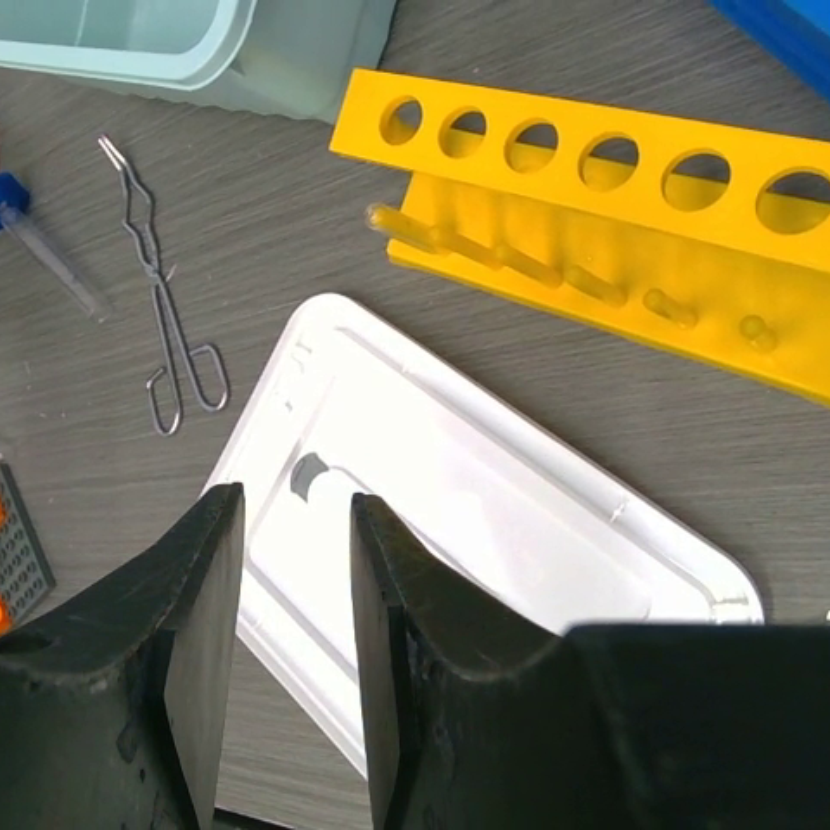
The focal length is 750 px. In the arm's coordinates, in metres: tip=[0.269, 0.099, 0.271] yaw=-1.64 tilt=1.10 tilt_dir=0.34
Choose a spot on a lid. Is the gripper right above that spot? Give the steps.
Lid: at (365, 419)
Spot straight below the gripper: (628, 484)
Error right in the image: about -0.148 m
Error up in the image: about 0.037 m
Image right, in the arm's axes = (cos(yaw), sin(yaw)) = (cos(-1.64), sin(-1.64)) = (-0.069, -0.998)
Image up, in the arm's axes = (-sin(yaw), cos(yaw)) = (0.998, -0.069)
Move = error right * image right + error up * image up = -0.148 * (-0.069, -0.998) + 0.037 * (0.998, -0.069) = (0.047, 0.145) m
Goal = tip + move = (0.269, 0.099) + (0.047, 0.145) = (0.316, 0.244) m
Length of the move = sqrt(0.047^2 + 0.145^2) = 0.152 m
Lined up (within 0.02 m)? 0.152 >= 0.02, so no
